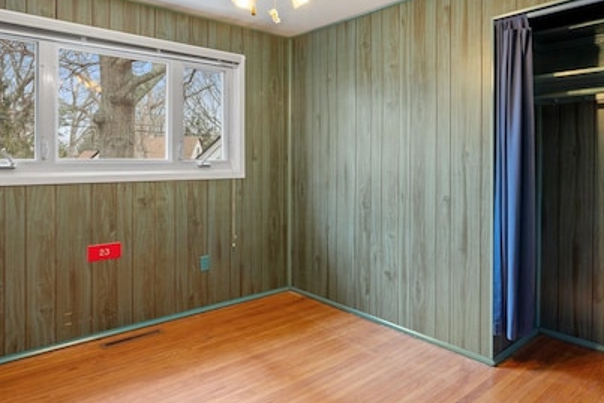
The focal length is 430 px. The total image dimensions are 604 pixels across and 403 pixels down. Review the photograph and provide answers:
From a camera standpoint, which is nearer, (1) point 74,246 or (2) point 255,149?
(1) point 74,246

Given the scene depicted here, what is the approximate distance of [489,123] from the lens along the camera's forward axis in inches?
98.5

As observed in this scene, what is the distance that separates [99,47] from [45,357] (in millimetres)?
2056

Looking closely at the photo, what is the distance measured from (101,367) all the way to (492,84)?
2.89 metres

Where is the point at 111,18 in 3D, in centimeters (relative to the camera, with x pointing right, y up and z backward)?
(-132, 128, -299)

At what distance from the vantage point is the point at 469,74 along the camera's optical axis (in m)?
2.58

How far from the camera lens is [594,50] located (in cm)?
247

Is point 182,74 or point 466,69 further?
point 182,74

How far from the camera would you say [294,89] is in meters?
3.93

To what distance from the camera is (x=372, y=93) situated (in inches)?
127

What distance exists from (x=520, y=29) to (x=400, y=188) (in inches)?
50.1

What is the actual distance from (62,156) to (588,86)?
3.40m

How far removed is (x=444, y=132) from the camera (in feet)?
9.04

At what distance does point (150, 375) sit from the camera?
2585mm

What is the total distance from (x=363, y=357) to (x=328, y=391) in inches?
17.9

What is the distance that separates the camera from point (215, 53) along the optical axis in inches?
137

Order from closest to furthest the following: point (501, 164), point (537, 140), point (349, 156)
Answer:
1. point (501, 164)
2. point (537, 140)
3. point (349, 156)

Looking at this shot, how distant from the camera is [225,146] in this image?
3.70 m

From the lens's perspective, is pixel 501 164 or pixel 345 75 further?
pixel 345 75

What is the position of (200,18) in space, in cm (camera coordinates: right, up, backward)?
(-81, 147, -339)

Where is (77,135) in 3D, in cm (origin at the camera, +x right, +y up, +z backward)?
(-153, 46, -299)

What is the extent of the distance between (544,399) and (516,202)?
1034 millimetres

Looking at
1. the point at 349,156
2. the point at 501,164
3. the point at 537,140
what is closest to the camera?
the point at 501,164
